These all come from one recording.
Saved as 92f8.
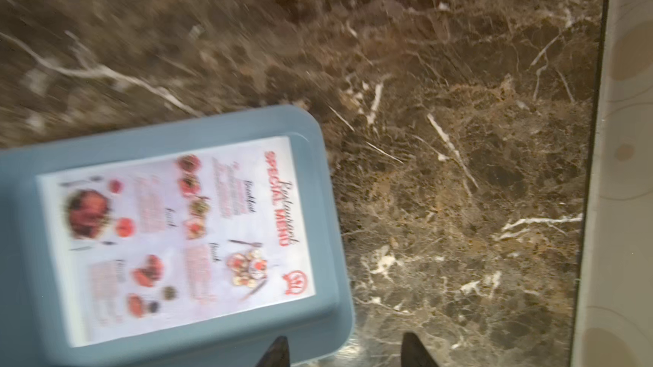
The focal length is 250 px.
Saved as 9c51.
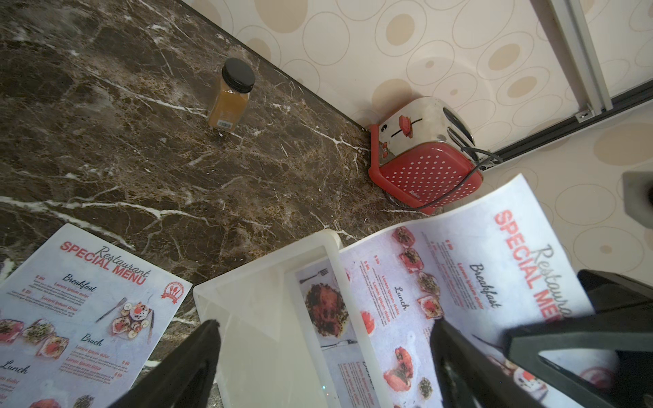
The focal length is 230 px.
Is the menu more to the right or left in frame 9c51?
left
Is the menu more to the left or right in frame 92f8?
left
